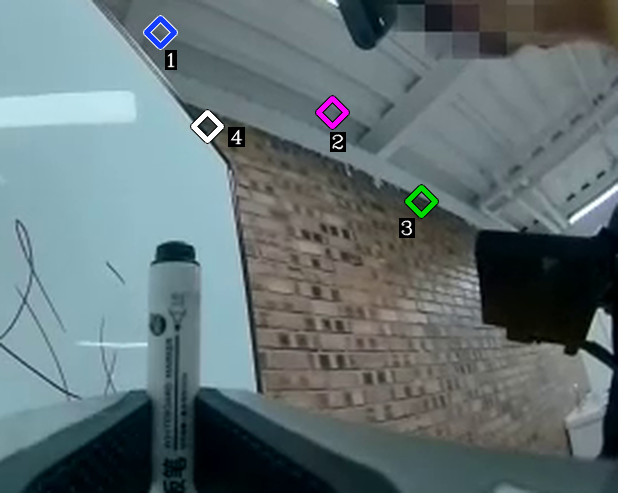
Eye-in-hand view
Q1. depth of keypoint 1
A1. 1.44 m.

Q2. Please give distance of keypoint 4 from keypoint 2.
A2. 1.04 m.

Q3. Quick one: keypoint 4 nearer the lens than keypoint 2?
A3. Yes.

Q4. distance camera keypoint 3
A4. 2.51 m.

